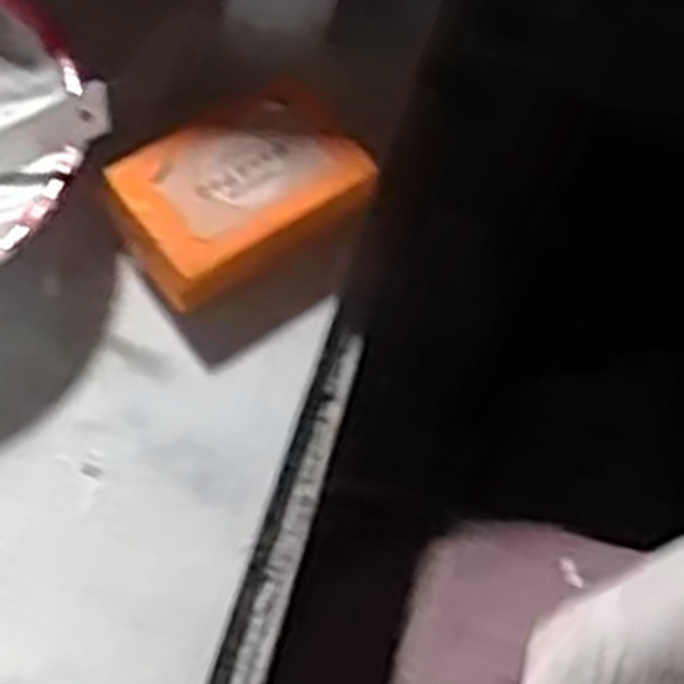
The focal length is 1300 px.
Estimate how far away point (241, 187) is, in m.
0.496
